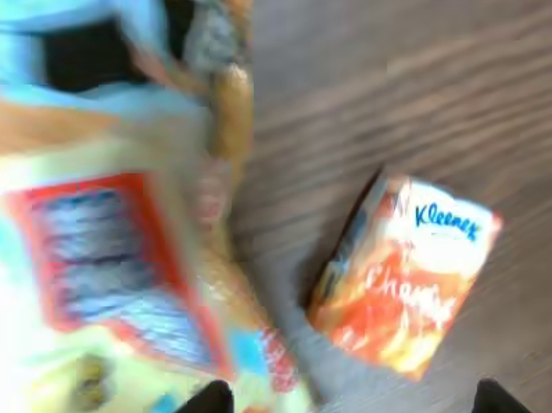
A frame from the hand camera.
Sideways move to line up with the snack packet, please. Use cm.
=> 5.9 cm left
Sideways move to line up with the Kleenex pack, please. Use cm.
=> 2.4 cm right
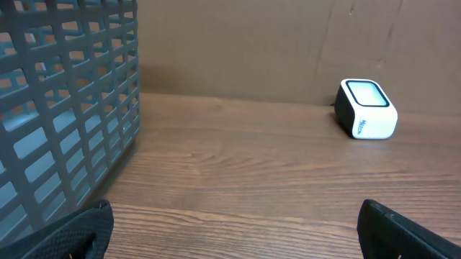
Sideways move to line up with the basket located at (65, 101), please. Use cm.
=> 14.2 cm left
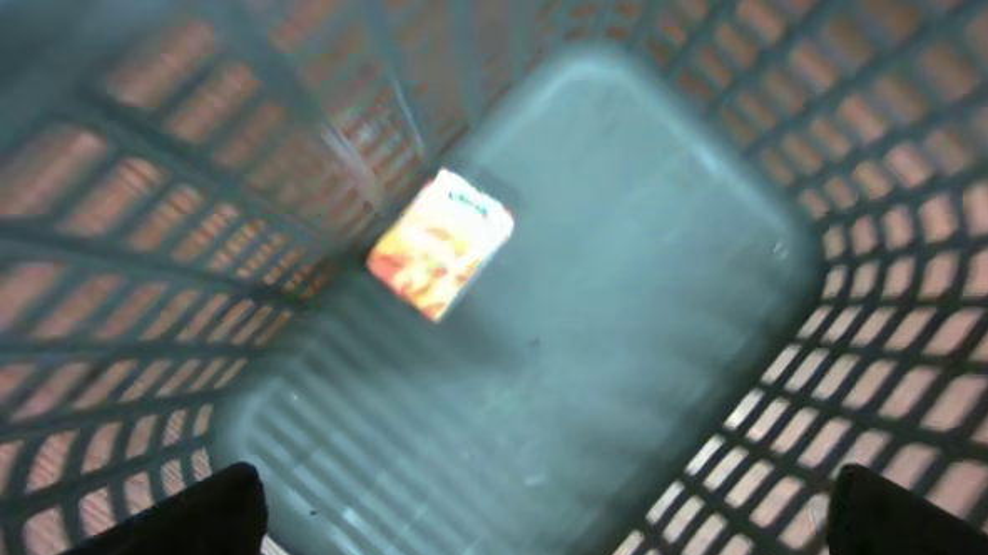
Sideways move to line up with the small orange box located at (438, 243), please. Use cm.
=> 5.6 cm left
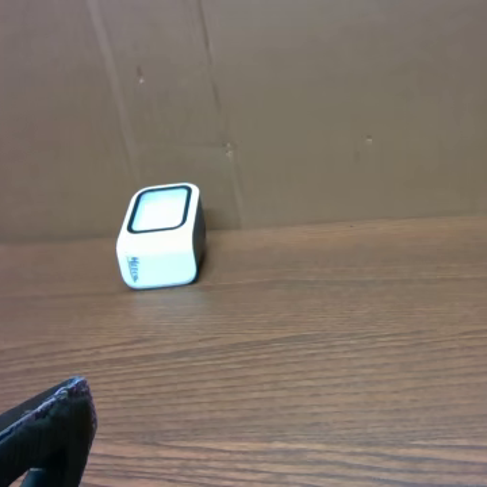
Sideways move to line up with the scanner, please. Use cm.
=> 16.5 cm left
